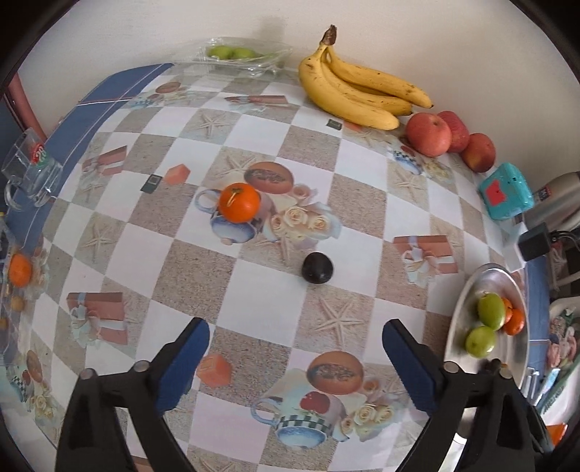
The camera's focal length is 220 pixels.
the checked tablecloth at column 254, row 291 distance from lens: 186 mm.
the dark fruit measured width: 26 mm.
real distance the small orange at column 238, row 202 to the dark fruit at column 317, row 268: 84 mm.
